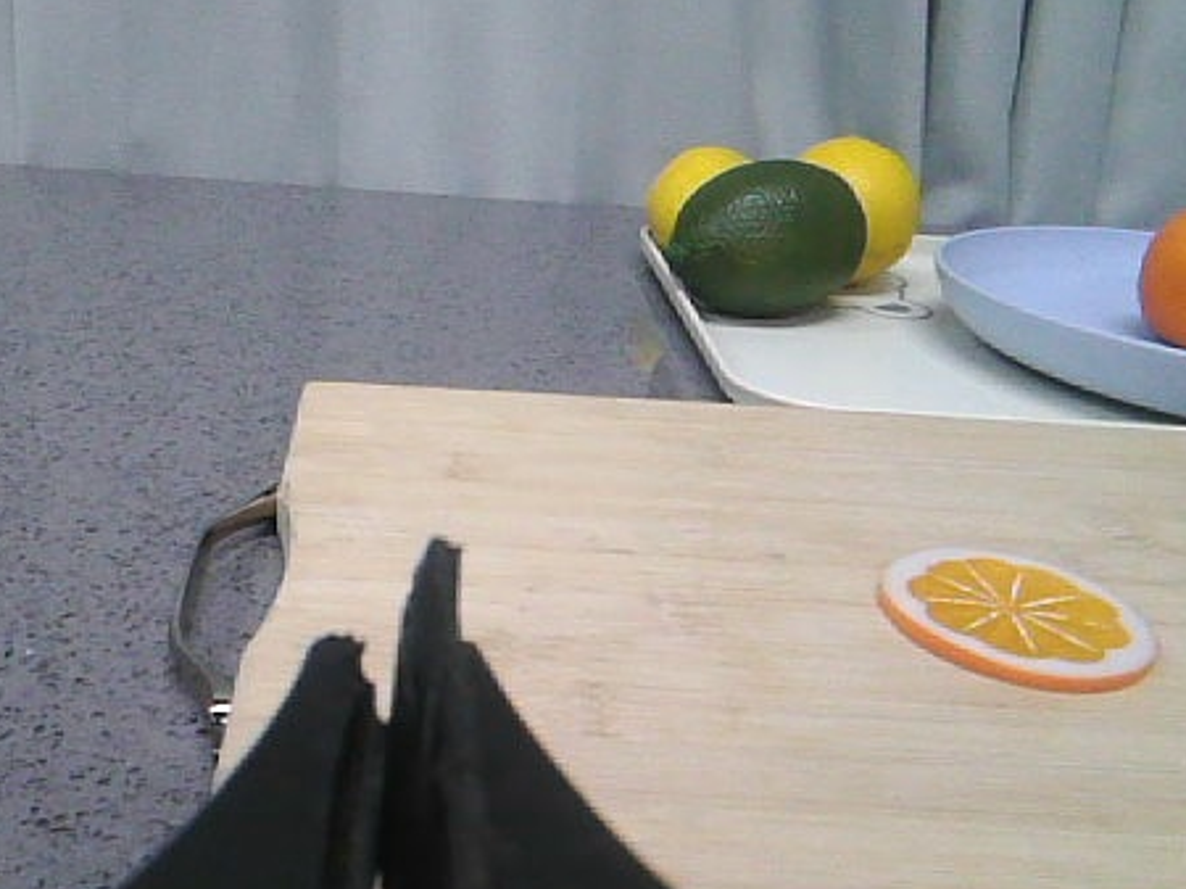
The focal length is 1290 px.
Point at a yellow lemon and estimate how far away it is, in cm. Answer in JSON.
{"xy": [876, 172], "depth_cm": 58.1}
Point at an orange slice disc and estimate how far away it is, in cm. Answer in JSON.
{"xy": [1023, 621], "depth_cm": 29.0}
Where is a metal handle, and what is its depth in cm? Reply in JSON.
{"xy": [214, 687], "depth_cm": 27.3}
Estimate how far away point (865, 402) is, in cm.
46.4
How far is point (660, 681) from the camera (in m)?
0.264
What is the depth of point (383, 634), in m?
0.274
